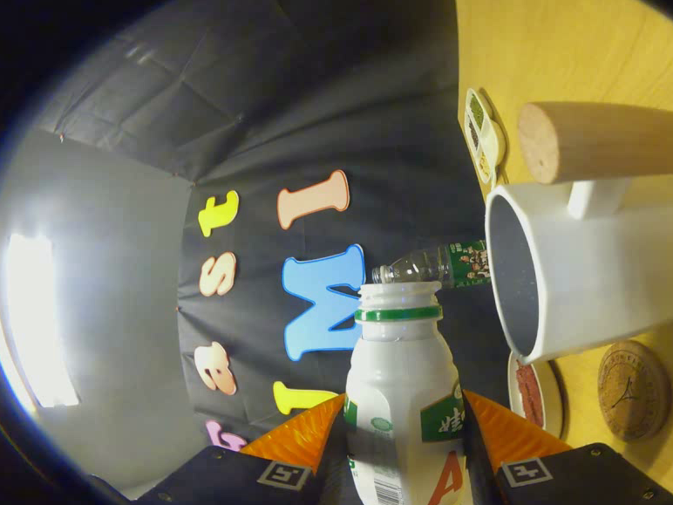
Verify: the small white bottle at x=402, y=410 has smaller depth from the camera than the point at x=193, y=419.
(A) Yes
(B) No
A
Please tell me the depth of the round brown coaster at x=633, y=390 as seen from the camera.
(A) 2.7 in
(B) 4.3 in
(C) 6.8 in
A
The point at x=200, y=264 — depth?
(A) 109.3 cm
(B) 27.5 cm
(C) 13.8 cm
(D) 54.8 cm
A
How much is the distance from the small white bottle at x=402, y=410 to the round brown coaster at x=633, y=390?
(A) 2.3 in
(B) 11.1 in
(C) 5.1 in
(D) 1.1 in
C
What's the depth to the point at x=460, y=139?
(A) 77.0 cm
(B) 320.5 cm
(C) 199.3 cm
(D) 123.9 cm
A
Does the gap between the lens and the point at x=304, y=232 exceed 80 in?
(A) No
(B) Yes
A
